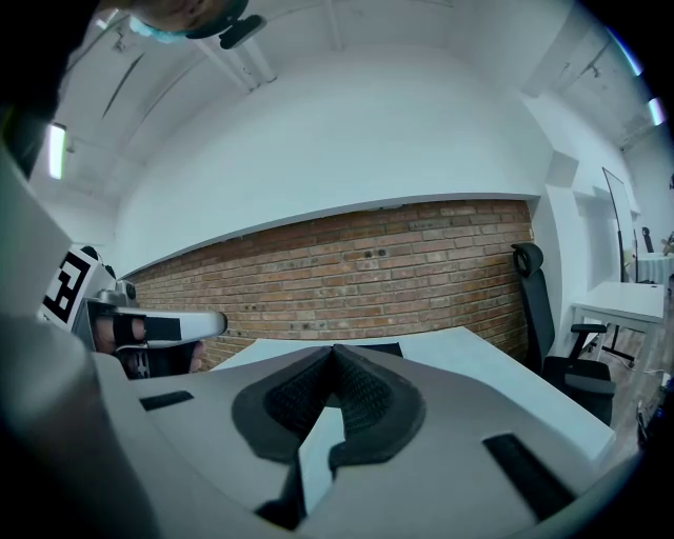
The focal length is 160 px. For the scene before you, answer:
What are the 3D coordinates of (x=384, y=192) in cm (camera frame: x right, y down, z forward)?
(21.1, -33.6, 64.8)

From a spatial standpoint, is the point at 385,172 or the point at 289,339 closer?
the point at 385,172

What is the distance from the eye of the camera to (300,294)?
85.3 centimetres

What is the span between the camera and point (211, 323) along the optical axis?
118 mm

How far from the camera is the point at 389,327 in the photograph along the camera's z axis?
0.768 meters

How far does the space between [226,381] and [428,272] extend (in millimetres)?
852

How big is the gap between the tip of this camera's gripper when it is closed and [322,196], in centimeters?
70.7

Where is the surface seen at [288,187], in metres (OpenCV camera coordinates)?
(-0.244, -0.401, 0.727)

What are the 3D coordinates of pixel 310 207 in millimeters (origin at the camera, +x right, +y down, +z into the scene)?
(-124, -280, 706)

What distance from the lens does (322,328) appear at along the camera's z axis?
82.8 cm

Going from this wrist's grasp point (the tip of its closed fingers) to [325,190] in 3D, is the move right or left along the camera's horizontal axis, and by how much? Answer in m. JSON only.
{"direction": "left", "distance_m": 0.044}

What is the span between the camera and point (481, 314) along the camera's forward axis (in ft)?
2.209

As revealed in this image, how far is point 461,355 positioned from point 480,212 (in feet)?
2.459

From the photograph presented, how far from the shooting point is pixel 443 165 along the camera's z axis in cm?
59.5

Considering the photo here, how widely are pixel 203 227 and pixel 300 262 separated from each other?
0.694m

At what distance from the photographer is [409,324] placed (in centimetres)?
75.0

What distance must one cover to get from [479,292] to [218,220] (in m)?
1.535

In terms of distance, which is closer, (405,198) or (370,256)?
(405,198)

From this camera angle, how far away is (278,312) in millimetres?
876

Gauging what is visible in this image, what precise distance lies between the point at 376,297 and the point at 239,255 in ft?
2.851

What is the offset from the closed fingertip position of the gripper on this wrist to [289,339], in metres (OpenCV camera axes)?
(-0.272, 0.363, 0.756)

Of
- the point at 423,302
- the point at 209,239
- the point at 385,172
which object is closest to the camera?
the point at 385,172

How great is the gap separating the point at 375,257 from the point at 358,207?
0.841 feet

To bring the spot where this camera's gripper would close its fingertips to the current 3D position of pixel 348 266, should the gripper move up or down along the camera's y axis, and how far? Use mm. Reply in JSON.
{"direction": "up", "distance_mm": 60}

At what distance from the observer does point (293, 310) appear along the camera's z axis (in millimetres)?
859

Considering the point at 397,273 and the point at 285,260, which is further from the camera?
the point at 285,260

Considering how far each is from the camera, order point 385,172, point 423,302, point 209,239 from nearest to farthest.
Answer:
point 385,172 < point 423,302 < point 209,239
